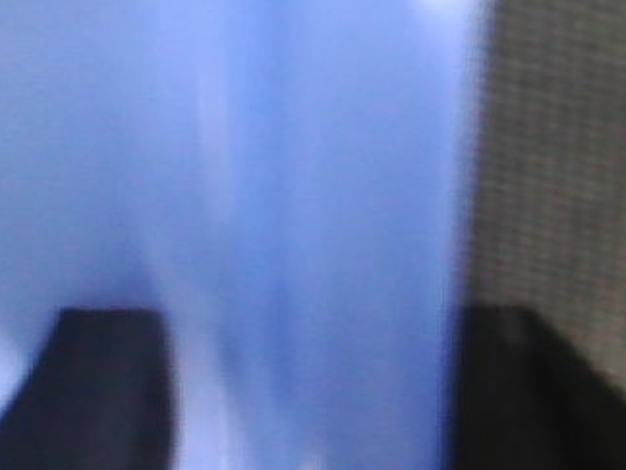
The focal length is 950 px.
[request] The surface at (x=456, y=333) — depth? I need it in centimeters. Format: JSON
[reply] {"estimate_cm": 10.1}
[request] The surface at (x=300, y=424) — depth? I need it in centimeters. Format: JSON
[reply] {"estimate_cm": 10.6}
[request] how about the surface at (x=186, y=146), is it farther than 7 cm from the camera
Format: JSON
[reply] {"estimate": true}
